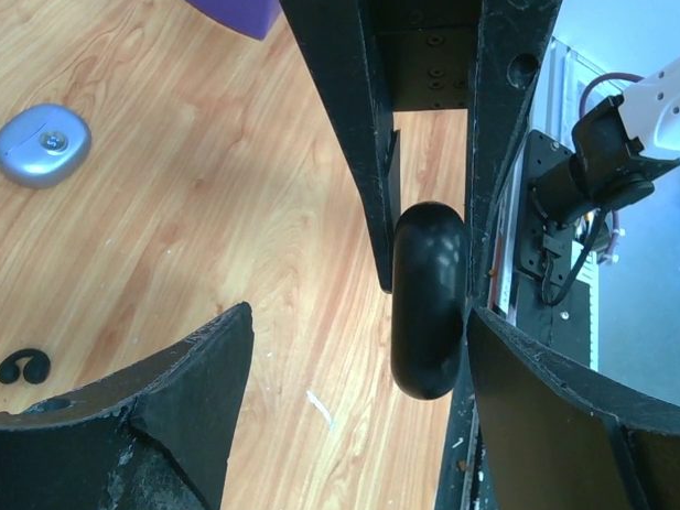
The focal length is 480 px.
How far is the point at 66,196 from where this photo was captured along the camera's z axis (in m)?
0.347

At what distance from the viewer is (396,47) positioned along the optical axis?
0.162 m

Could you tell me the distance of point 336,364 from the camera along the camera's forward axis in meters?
0.376

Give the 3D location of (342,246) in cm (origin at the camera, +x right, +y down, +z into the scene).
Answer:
(0.3, -0.8, 41.9)

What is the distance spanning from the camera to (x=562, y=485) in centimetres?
7.7

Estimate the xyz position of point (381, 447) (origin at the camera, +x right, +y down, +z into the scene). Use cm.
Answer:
(3.3, 14.9, 36.5)

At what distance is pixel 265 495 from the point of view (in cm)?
32.2

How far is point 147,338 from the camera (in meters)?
0.332

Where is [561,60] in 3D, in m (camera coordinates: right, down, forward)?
(0.322, -0.283, 0.675)

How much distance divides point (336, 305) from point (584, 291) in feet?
0.970

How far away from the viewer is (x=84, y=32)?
400 millimetres

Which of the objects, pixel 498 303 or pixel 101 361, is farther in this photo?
pixel 498 303

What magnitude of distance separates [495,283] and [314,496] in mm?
266

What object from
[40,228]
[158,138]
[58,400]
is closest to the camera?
[58,400]

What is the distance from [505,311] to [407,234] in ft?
1.125

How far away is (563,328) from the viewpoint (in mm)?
477

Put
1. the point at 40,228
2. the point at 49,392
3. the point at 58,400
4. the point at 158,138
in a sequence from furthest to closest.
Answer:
1. the point at 158,138
2. the point at 40,228
3. the point at 49,392
4. the point at 58,400

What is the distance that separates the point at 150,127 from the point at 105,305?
150 millimetres

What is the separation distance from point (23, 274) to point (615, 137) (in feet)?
1.562

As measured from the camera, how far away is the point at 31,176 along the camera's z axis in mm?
323

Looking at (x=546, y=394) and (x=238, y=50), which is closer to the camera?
(x=546, y=394)

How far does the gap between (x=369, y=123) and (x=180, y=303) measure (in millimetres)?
248

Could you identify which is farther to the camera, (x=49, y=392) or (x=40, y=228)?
(x=40, y=228)
